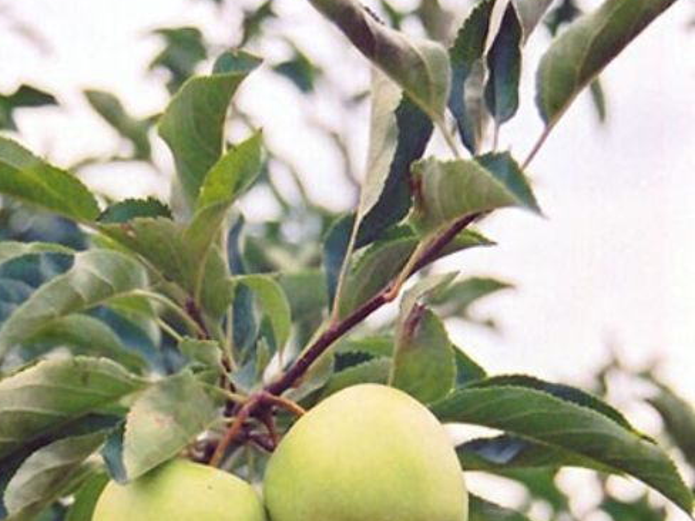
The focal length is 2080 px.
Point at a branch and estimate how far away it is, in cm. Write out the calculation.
Location: (362, 311)
Edges: (268, 393), (476, 214)
Size in the image = sqrt((476 - 268)^2 + (393 - 214)^2) = 274 px
Actual size ≈ 9.9 cm
Depth = focal length * actual size / size in the image = 2080 * 9.9 / 274 = 75.2 cm
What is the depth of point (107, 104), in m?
1.206
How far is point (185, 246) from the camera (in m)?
0.740
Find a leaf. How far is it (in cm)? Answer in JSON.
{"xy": [24, 413], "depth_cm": 73.6}
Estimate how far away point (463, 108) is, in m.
0.732
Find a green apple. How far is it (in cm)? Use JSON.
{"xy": [368, 491], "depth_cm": 68.5}
